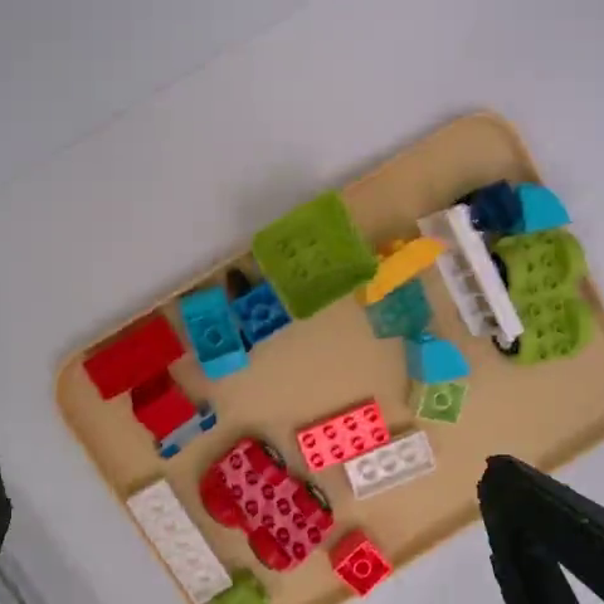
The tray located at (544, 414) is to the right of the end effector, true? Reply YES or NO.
YES.
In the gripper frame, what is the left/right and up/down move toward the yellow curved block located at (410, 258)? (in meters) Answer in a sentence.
In the gripper's frame, pointing the fingers straight at the yellow curved block located at (410, 258) calls for a shift of 0.113 m to the right and 0.045 m down.
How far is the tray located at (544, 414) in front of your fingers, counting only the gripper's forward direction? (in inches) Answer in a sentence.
Measured along the approach axis, the fingertips are short of the tray located at (544, 414) by 9.3 in.
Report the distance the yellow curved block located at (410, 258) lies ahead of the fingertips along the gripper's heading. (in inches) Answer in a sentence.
Counting only the direction the gripper points, the yellow curved block located at (410, 258) is ahead of the jaw tips by 9.6 in.
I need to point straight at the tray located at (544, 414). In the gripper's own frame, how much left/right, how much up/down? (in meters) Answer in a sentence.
In gripper coordinates, pointing the fingers straight at the tray located at (544, 414) calls for a shift of 0.235 m to the right and 0.171 m down.
